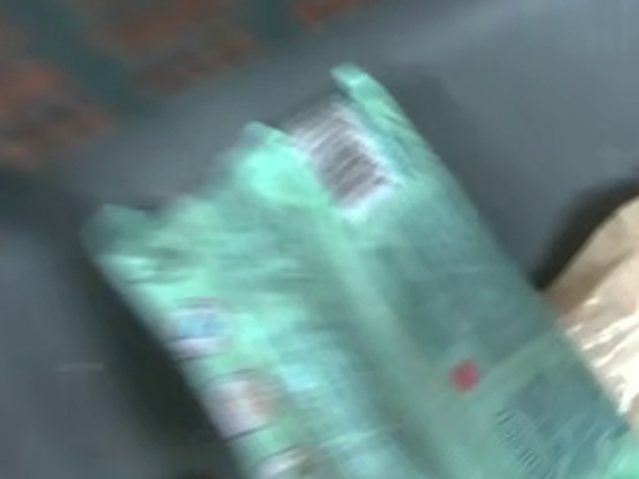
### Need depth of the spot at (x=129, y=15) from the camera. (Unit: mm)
154 millimeters

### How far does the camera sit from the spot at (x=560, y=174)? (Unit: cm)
19.4 centimeters

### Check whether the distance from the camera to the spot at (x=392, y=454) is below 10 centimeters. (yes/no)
no

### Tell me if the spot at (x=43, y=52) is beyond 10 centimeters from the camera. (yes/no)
yes

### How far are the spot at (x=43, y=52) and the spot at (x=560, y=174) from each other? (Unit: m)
0.121 meters

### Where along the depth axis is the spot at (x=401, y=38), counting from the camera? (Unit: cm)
19.6 centimeters

